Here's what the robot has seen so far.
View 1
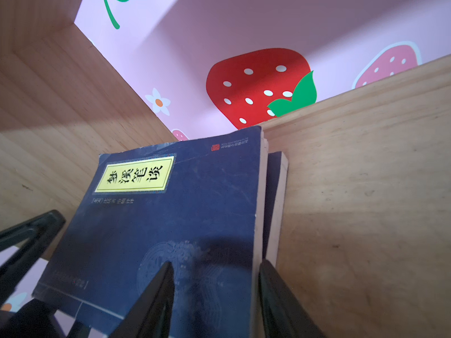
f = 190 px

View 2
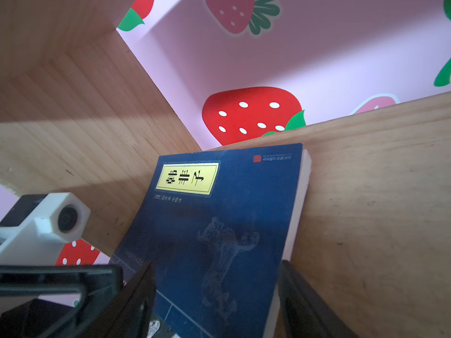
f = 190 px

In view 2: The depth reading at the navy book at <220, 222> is 5 inches.
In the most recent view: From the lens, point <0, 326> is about 4 inches away.
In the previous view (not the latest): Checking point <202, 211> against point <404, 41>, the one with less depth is point <202, 211>.
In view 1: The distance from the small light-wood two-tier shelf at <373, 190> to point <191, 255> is 4 inches.
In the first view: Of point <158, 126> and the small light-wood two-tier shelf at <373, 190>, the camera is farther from point <158, 126>.
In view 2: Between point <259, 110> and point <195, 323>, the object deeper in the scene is point <259, 110>.
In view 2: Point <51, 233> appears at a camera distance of 5 inches.
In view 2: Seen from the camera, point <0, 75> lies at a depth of 6 inches.
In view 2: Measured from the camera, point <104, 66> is 9 inches away.
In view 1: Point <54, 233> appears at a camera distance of 5 inches.
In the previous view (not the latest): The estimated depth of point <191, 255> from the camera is 4 inches.
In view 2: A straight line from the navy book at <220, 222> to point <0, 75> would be 8 inches long.
